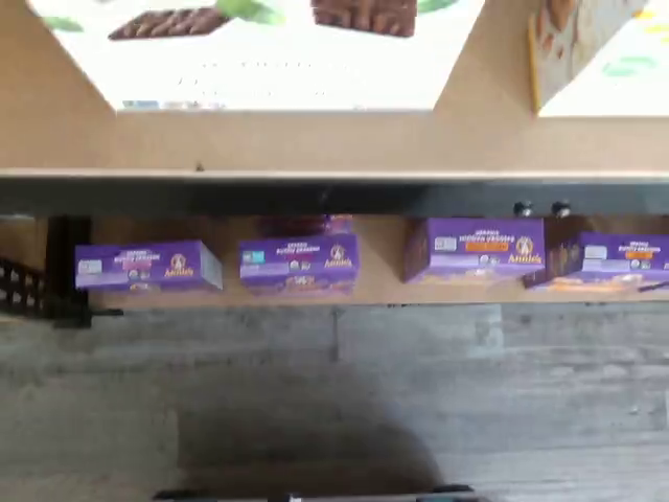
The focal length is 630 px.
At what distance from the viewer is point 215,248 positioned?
909 mm

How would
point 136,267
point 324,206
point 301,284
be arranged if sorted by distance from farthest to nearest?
point 301,284 > point 136,267 > point 324,206

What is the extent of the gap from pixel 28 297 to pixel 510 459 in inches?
27.79

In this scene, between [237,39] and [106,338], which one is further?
[106,338]

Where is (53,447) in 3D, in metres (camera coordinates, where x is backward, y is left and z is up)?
(-0.939, 0.429, -0.273)

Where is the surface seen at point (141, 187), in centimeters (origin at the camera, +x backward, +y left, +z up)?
(-29.4, 9.4, 3.5)

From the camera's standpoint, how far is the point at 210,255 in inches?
31.35

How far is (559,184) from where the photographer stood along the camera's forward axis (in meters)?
0.302

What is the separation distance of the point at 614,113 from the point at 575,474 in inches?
31.77

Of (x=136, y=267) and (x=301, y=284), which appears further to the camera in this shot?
(x=301, y=284)

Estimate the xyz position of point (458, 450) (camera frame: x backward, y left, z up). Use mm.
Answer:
(-955, -173, -283)

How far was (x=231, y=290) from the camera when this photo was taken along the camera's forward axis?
0.905 metres

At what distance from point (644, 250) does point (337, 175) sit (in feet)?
1.894

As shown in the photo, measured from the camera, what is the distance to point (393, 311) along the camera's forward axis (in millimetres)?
984

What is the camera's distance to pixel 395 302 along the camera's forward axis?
92.5 cm

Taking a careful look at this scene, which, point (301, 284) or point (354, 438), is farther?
point (354, 438)

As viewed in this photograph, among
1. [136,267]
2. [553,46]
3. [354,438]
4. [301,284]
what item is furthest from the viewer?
[354,438]

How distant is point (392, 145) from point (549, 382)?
2.587ft

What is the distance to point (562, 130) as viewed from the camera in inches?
11.30

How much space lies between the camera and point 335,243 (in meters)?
0.720

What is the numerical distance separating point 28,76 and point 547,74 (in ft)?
0.741

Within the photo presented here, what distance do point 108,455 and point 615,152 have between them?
872 millimetres

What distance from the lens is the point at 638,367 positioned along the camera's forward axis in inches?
38.67
